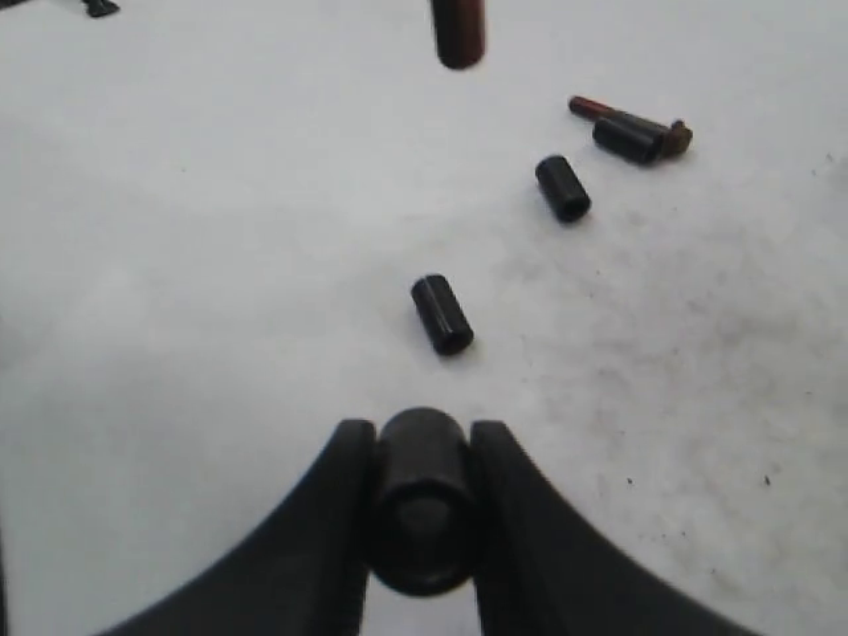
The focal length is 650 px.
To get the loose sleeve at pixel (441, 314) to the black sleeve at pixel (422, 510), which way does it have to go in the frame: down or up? down
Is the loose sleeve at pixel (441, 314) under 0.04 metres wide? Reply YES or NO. YES.
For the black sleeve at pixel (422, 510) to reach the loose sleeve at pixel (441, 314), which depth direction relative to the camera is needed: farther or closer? farther
